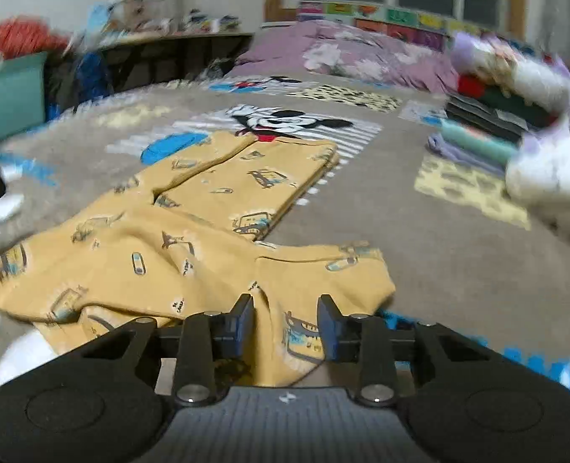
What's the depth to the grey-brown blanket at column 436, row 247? Approximately 0.218 m.
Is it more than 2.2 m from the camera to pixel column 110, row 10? nope
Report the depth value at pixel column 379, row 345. Maybe 0.075 m.
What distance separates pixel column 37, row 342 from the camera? Looks like 0.130 m.
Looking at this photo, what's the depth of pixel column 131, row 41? Somewhere near 1.011 m.
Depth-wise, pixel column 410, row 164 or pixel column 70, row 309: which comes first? Closer: pixel column 70, row 309
